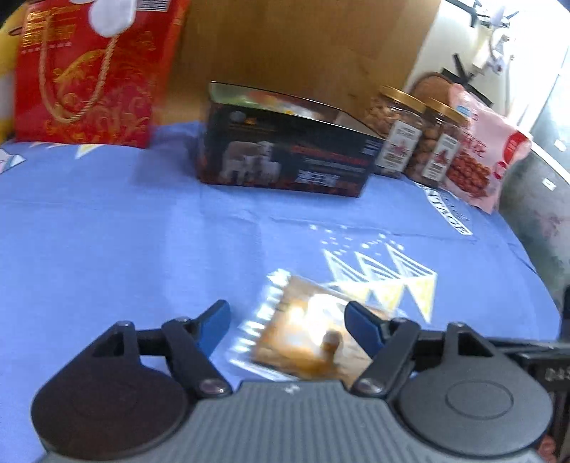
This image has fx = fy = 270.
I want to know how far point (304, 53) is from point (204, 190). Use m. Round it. 0.30
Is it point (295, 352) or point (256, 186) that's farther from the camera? point (256, 186)
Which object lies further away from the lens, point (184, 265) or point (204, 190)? point (204, 190)
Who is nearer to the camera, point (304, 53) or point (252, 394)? point (252, 394)
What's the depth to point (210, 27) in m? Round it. 0.28
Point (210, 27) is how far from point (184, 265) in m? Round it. 0.36
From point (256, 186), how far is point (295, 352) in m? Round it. 0.18
